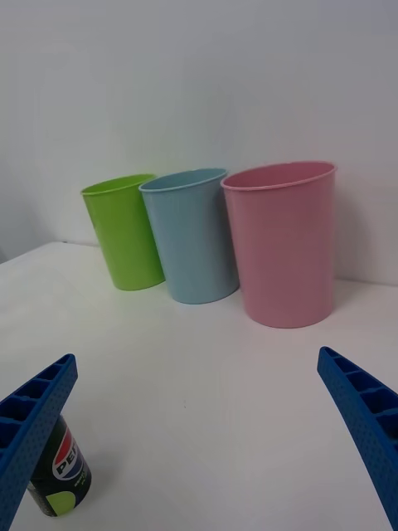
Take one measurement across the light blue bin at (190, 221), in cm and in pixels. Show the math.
True size ≈ 26.7 cm
Opposite edges: (181, 173), (201, 303)
Size in pixels = √((201 − 181)² + (303 − 173)²) = 132 px
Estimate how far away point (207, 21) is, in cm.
53.9
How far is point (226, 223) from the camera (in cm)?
58.0
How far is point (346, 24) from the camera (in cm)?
43.0
